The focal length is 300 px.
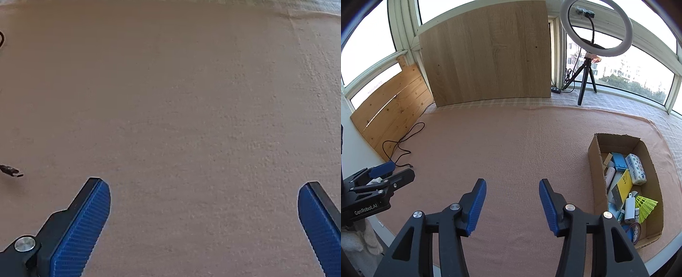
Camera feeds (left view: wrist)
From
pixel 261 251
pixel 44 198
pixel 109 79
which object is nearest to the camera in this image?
pixel 261 251

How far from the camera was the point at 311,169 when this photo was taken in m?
0.286

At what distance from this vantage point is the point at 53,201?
26.3 centimetres

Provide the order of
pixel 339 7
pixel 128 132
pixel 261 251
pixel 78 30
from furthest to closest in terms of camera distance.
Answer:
pixel 339 7 > pixel 78 30 > pixel 128 132 > pixel 261 251

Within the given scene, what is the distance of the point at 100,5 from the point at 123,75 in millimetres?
158

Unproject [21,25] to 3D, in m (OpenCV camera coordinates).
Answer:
(-0.233, -0.162, 0.397)

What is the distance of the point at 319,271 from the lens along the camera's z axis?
23.0 cm

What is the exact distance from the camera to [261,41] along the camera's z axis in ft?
1.277

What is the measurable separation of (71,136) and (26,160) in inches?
2.19

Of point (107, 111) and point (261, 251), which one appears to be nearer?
point (261, 251)

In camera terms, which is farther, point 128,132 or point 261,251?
point 128,132

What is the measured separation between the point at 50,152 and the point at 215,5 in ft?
1.074

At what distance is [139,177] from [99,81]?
0.129 meters

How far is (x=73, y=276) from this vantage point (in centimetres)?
8.0

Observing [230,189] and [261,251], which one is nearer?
[261,251]

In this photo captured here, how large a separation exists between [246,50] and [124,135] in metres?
0.201

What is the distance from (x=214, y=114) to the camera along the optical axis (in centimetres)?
32.0

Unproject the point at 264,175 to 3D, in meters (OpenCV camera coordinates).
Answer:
(0.091, 0.037, 0.283)

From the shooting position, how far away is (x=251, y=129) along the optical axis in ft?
1.020

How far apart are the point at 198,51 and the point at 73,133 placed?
18.7cm

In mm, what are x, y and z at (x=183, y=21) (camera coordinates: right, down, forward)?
(17, -167, 407)

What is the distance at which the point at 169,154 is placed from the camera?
0.967 feet

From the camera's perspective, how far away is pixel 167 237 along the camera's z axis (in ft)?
0.823
